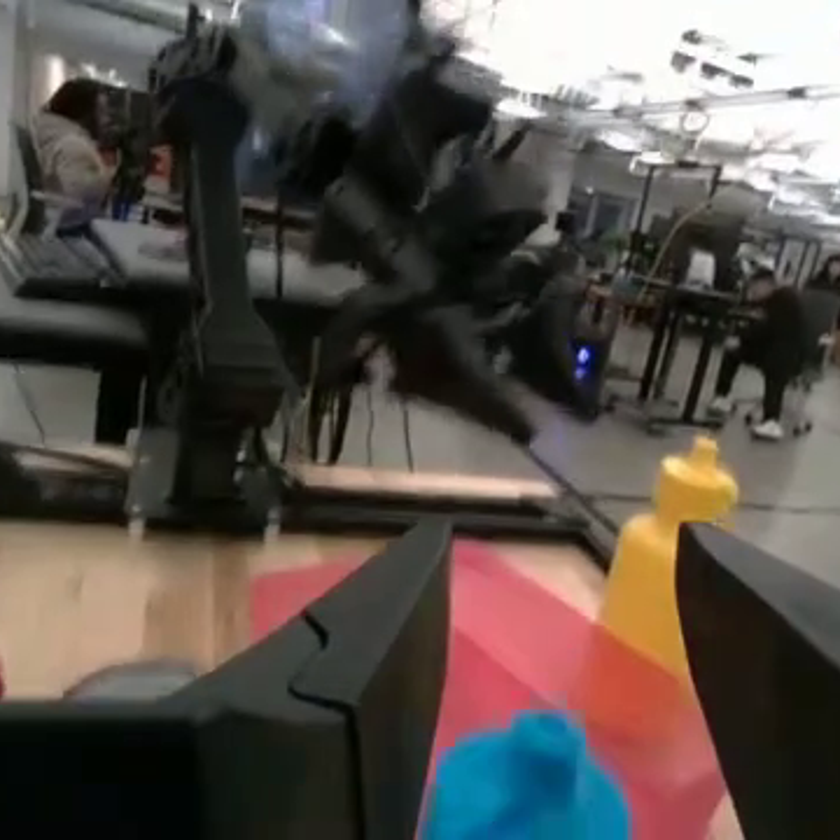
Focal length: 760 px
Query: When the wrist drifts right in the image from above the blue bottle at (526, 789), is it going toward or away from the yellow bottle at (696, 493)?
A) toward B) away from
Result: A
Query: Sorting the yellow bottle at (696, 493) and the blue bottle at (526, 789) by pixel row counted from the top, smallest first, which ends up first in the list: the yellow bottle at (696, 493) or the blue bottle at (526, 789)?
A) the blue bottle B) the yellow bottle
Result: B
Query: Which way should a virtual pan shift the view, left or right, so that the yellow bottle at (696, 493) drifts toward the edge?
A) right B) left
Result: B
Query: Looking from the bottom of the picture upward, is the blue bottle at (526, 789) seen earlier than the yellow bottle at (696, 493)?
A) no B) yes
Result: B
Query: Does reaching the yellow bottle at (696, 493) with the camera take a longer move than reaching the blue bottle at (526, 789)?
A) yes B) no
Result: A
